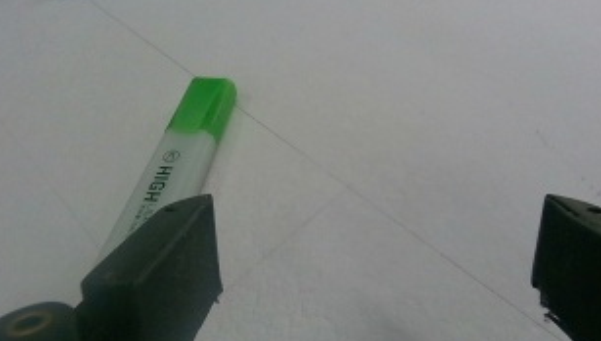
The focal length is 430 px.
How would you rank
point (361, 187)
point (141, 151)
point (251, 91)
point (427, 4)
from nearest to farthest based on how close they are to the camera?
point (361, 187)
point (141, 151)
point (251, 91)
point (427, 4)

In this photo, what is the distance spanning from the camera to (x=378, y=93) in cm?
22.8

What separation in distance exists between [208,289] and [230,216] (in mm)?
93

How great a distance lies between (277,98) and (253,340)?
129 millimetres

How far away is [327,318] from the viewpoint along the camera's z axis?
0.493ft

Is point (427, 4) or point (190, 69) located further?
point (427, 4)

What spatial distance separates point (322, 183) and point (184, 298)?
0.384 feet

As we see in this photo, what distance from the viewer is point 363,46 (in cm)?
25.8

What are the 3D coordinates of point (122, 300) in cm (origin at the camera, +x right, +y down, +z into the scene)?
(-2.6, 1.9, 6.4)

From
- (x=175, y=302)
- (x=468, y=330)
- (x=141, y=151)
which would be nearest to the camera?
(x=175, y=302)

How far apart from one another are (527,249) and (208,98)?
15.8 cm

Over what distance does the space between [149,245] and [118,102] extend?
0.188m

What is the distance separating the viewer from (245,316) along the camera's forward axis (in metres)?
0.154

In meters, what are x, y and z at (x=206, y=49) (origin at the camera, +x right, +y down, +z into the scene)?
(-0.056, -0.072, 0.268)

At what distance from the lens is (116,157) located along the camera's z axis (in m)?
0.214

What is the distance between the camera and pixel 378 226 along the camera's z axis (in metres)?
0.174

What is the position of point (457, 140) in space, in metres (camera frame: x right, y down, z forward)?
(0.076, -0.015, 0.201)

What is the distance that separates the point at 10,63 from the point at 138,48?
75 millimetres

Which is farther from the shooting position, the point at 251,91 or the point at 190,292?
the point at 251,91

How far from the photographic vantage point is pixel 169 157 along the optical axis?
189 millimetres

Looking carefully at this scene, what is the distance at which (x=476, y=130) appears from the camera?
8.03 inches

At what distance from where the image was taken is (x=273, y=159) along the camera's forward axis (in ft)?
0.667
